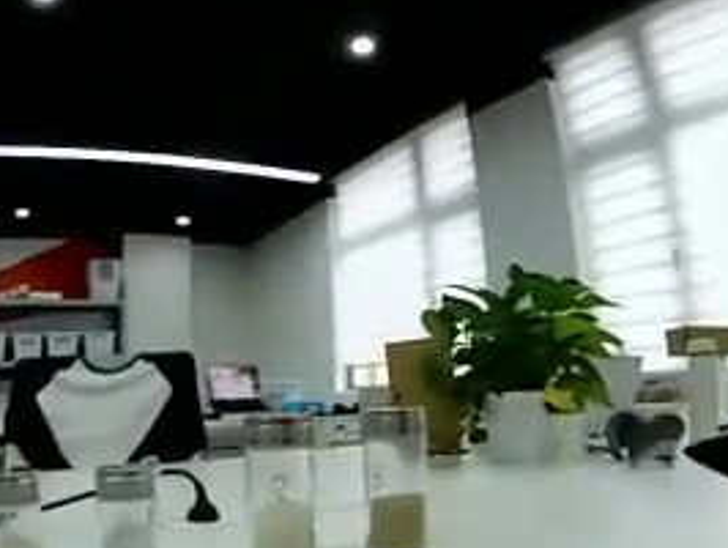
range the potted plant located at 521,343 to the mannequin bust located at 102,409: 0.9 m
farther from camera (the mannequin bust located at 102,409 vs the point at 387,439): the mannequin bust located at 102,409
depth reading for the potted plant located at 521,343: 1.0 m
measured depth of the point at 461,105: 3.5 m
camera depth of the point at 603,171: 2.7 m
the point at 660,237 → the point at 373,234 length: 2.3 m
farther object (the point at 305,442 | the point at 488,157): the point at 488,157
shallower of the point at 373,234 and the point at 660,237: the point at 660,237
